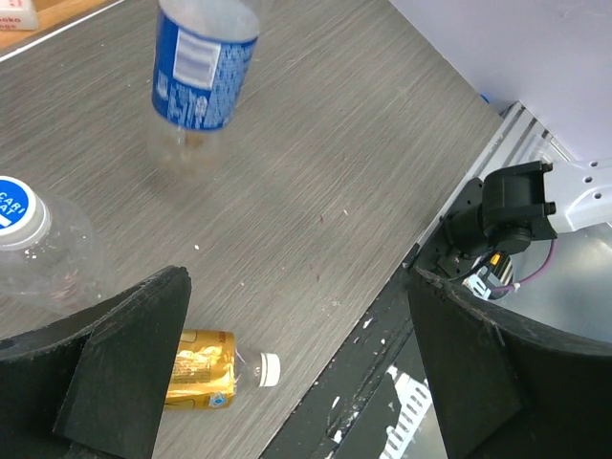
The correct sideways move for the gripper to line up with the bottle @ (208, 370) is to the left.
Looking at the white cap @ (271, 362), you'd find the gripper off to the right in this shot.
